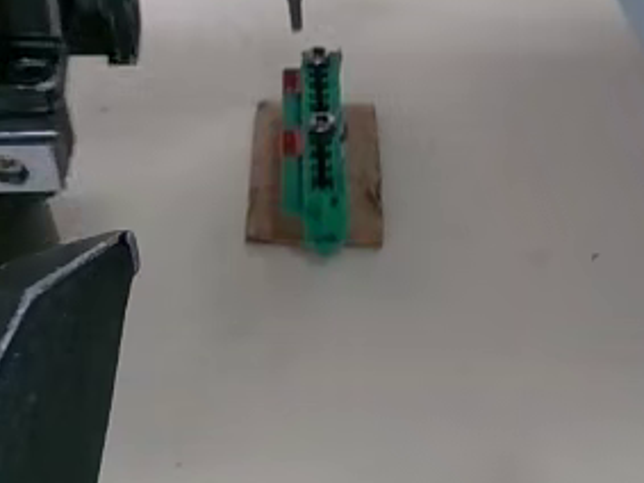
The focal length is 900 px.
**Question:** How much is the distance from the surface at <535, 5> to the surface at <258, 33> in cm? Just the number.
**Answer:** 7.4

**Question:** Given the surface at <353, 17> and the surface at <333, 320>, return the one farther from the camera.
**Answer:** surface at <353, 17>

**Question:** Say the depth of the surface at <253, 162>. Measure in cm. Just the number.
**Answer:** 19.8

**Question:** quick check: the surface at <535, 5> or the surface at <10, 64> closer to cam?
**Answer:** surface at <10, 64>

